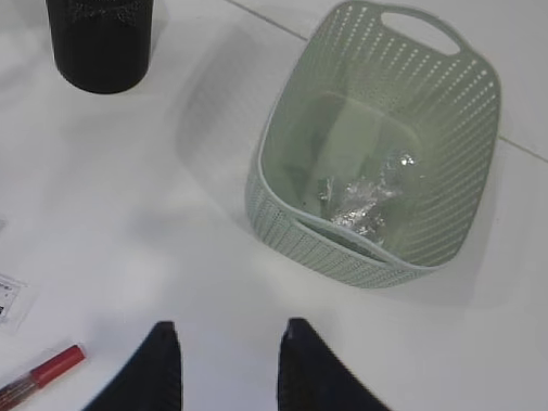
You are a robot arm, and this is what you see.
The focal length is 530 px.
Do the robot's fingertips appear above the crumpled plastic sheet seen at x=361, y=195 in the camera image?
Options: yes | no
no
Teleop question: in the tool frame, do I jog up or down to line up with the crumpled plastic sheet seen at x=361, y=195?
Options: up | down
down
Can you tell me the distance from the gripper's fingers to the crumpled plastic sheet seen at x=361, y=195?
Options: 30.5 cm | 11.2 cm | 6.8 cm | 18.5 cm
30.5 cm
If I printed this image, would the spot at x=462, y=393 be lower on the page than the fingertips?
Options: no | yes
yes
